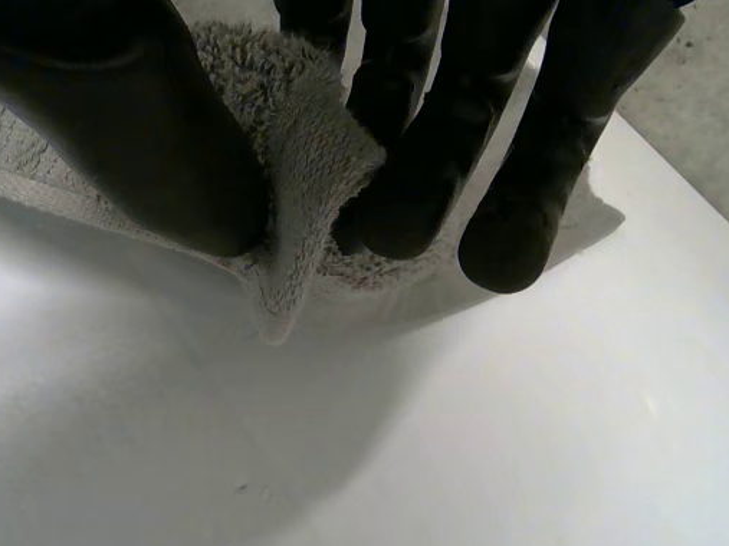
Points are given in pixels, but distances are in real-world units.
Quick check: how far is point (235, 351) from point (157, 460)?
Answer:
4.0 cm
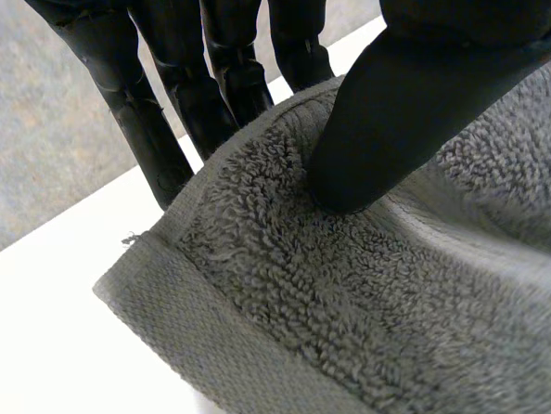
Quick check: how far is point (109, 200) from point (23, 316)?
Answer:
22.2 cm
